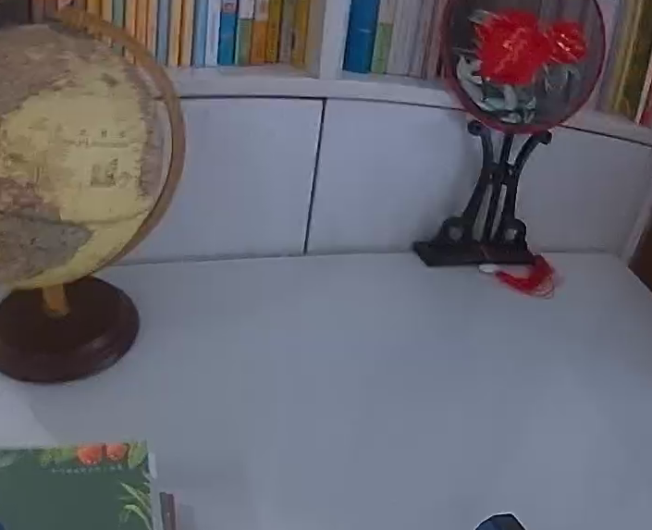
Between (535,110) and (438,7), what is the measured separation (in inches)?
5.72

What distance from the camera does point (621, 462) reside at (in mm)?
422

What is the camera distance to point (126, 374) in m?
0.416

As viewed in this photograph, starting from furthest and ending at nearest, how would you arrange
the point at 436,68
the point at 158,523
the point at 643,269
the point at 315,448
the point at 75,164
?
1. the point at 643,269
2. the point at 436,68
3. the point at 315,448
4. the point at 75,164
5. the point at 158,523

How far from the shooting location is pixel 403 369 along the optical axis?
0.475 meters

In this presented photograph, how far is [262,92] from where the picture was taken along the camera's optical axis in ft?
1.647

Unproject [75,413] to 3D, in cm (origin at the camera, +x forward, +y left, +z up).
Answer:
(37.3, 18.0, -10.5)

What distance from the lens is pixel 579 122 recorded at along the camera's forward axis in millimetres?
621

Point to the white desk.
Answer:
[380, 404]

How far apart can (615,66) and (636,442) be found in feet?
1.542

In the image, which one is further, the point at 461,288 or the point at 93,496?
the point at 461,288

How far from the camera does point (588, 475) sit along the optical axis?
15.92 inches

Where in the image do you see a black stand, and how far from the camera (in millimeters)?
[497,201], 623 millimeters

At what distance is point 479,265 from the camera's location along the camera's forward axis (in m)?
0.639

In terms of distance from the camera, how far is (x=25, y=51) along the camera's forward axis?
0.290 meters

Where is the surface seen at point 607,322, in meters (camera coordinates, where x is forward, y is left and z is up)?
(0.599, -0.326, -0.054)

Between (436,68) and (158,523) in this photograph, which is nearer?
(158,523)

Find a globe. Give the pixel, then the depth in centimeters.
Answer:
[42, 173], 28.8 centimeters

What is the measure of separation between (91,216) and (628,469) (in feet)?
1.502

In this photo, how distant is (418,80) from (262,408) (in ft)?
1.211
